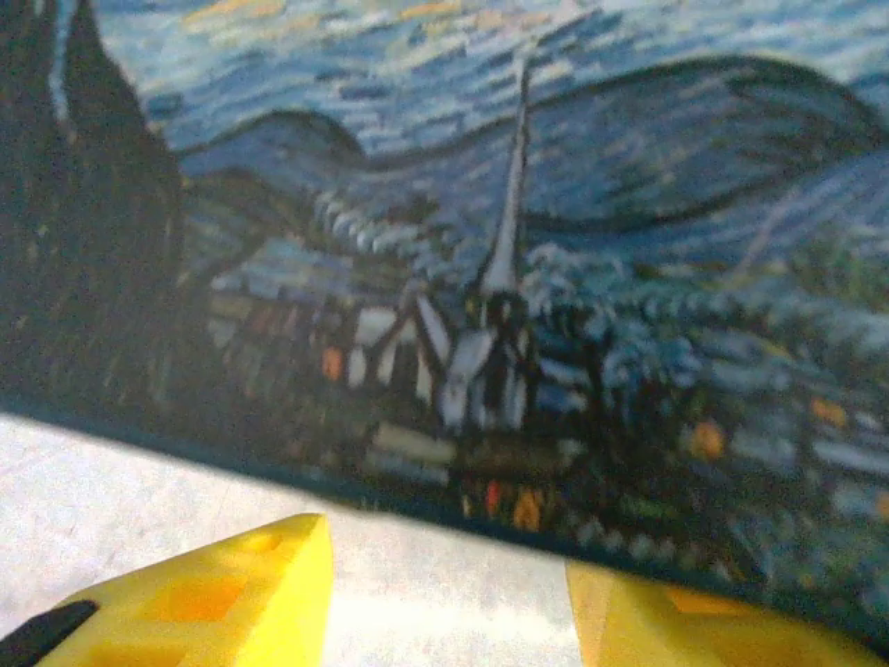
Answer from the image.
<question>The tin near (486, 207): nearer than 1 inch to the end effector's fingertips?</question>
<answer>no</answer>
